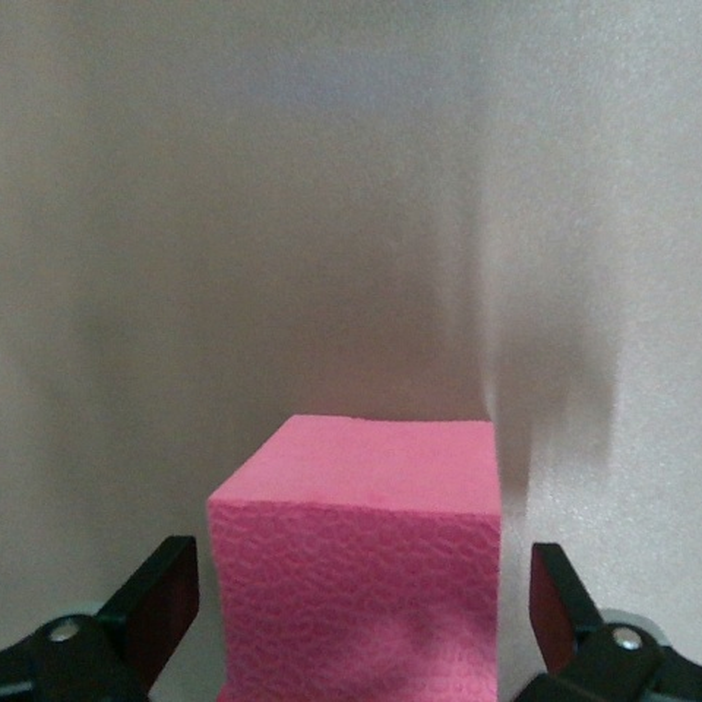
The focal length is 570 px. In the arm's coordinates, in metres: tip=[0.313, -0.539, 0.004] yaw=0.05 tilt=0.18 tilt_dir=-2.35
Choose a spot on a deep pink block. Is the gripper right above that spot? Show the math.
Deep pink block: at (356, 530)
Where the gripper would land: (365, 571)
Gap right in the picture ≈ 0.007 m
Gap up in the picture ≈ 0.038 m
Picture right, in the arm's axes = (cos(yaw), sin(yaw)) = (cos(0.05), sin(0.05)) = (0.999, 0.050)
Picture up, in the arm's axes = (-sin(yaw), cos(yaw)) = (-0.050, 0.999)
Move = gap right × picture right + gap up × picture up = 0.007 × (0.999, 0.050) + 0.038 × (-0.050, 0.999) = (0.005, 0.038) m
Goal = tip + move = (0.313, -0.539) + (0.005, 0.038) = (0.318, -0.501) m
Length of the move = √(0.005² + 0.038²) = 0.038 m
Lined up (within 0.02 m)? 0.038 ≥ 0.02, so no
